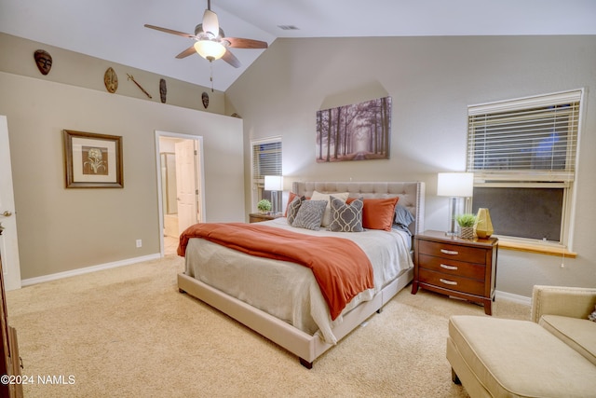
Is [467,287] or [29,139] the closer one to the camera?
[467,287]

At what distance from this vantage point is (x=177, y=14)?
12.7ft

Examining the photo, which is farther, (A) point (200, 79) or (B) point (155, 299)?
(A) point (200, 79)

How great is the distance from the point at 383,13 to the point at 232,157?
12.2 feet

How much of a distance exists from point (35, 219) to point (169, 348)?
9.19 feet

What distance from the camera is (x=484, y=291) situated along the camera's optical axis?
8.36 feet

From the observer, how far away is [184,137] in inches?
188

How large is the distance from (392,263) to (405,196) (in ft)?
3.58

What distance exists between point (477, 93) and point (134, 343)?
4.12 m

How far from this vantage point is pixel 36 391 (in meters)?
1.69

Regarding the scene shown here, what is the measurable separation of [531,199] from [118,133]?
536 centimetres

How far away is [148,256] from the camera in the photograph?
4.41 metres

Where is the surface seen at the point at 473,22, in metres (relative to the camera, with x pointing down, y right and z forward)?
(-1.74, 1.73, 2.63)

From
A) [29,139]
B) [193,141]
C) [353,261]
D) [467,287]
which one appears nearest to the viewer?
[353,261]

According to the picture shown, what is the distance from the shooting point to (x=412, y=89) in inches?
134

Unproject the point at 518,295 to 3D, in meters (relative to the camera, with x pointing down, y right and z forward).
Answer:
(1.03, 2.33, 2.83)

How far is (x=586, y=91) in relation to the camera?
2.40 metres

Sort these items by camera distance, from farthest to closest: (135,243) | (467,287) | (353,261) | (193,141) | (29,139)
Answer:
(193,141) > (135,243) > (29,139) > (467,287) > (353,261)

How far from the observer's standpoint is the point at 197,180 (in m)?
5.11

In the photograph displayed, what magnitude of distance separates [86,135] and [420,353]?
467cm

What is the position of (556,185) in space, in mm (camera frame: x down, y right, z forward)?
(-137, 2539, 2621)

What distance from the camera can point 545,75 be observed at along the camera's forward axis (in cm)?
257
